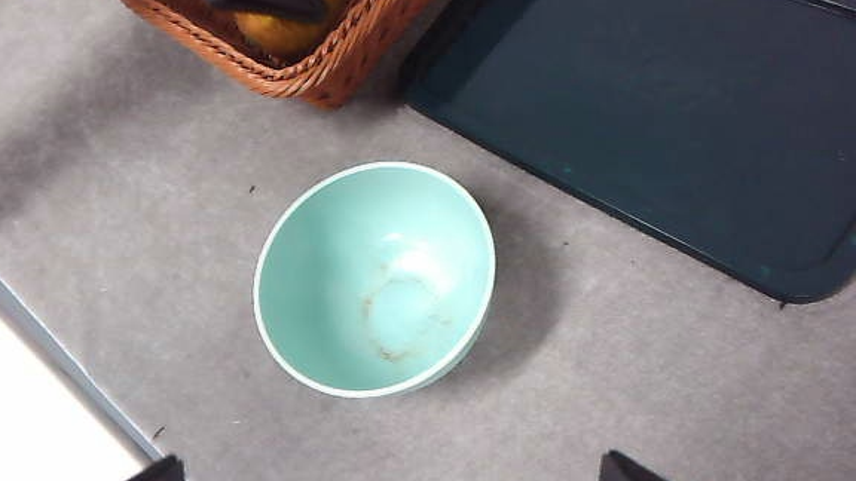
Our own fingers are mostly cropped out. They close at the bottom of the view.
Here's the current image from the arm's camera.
Q: For alignment with the plate at (650, 110), is a rightward move of the end effector required?
A: yes
Q: For alignment with the bowl at (352, 259), is a rightward move of the end effector required?
A: no
Q: Using the camera on my hand, how far up or down is the plate at (650, 110) from where I point? Answer in millimetres.
A: up 44 mm
Q: Suppose you drive the end effector forward by 450 mm. Would you still come up short of the plate at (650, 110)?
A: no
Q: How far to go forward till I'm level with the bowl at (352, 259)? Answer in millimetres.
A: 247 mm
